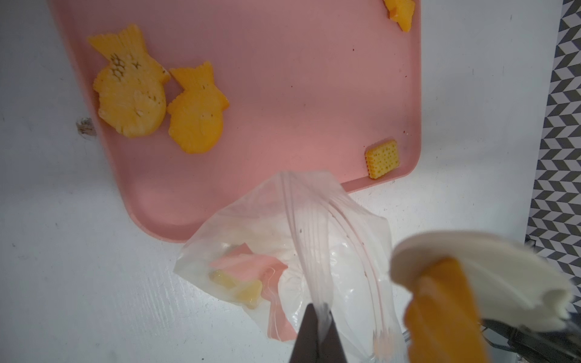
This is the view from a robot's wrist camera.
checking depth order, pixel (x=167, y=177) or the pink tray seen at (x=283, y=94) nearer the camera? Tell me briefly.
Pixel (x=167, y=177) is in front.
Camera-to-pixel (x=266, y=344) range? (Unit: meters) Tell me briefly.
Around 0.23 m.
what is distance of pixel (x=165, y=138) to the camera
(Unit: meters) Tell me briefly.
I'd estimate 0.15 m.
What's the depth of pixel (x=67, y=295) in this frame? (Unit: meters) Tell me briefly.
Depth: 0.14 m.
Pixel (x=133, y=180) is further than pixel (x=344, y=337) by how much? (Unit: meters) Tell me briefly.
Looks like 0.03 m.
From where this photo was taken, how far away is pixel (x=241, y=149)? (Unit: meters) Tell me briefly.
I'd say 0.18 m.
